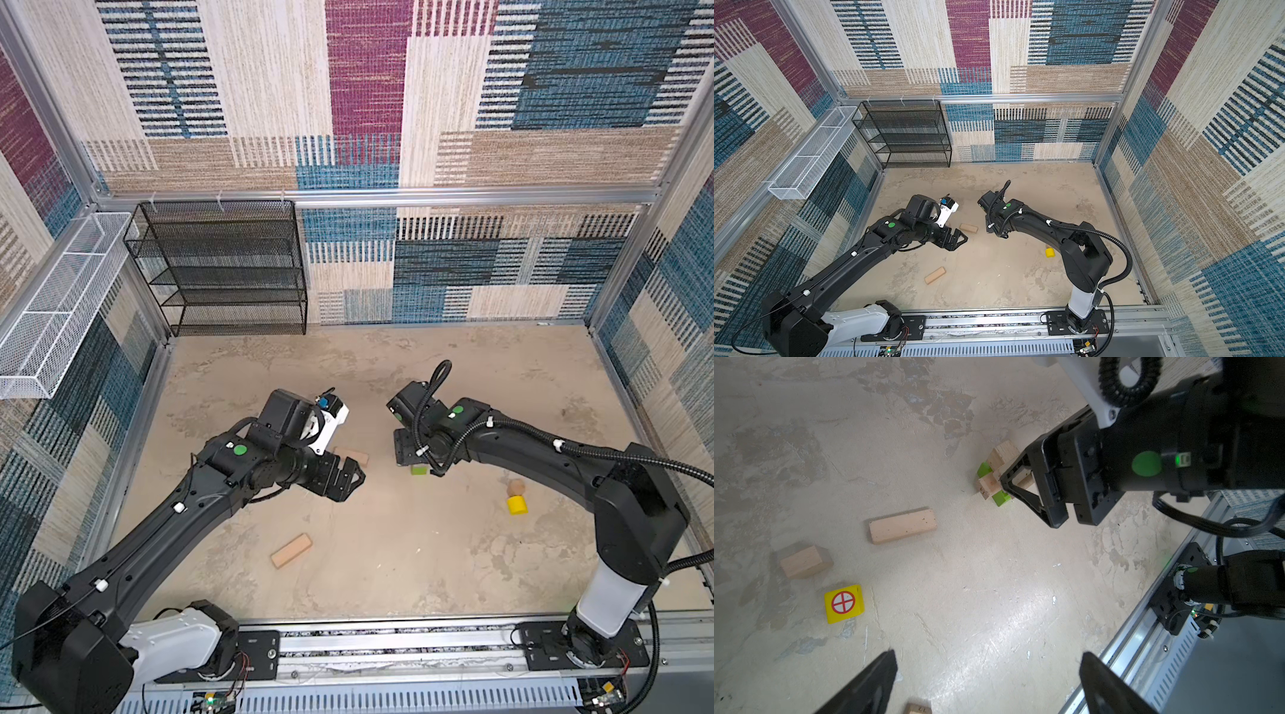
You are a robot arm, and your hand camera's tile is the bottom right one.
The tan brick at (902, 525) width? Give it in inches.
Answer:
1.1in.
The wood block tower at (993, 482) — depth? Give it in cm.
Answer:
26.3cm.
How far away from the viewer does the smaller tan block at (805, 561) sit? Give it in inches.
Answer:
7.7in.
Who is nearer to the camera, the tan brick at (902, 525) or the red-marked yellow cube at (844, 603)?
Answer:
The red-marked yellow cube.
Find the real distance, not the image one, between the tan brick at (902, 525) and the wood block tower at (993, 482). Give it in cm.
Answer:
12.5cm.
